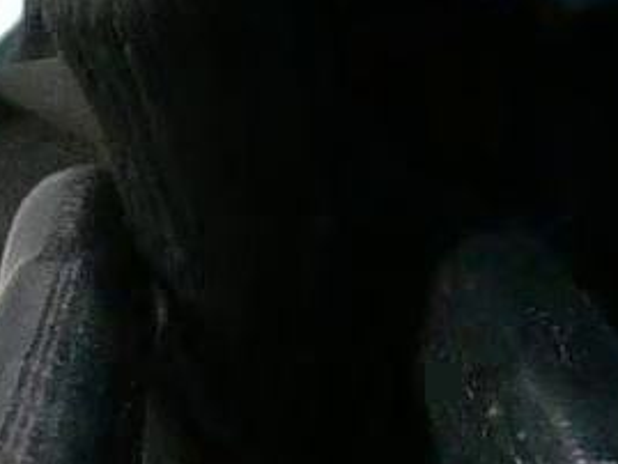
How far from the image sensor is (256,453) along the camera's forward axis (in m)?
0.100

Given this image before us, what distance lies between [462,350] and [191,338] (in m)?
0.025

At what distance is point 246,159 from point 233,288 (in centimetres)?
1.4

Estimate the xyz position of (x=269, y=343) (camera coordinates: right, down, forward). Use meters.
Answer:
(-0.004, 0.010, 0.088)

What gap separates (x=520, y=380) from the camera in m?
0.071

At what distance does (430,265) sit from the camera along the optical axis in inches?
3.37

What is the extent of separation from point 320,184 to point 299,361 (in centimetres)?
2.0

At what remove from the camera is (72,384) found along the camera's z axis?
6.5 centimetres

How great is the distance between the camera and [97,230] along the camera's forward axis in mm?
81

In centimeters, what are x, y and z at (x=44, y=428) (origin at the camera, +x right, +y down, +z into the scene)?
(-1.8, 1.3, 6.2)

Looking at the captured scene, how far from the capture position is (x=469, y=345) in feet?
0.253

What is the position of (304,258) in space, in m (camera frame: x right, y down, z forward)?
(-0.001, 0.002, 0.082)

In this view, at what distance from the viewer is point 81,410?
64 mm

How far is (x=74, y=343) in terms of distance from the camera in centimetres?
6.8

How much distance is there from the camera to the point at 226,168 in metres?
0.074

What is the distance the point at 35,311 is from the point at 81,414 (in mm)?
10

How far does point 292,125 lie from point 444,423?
27 mm
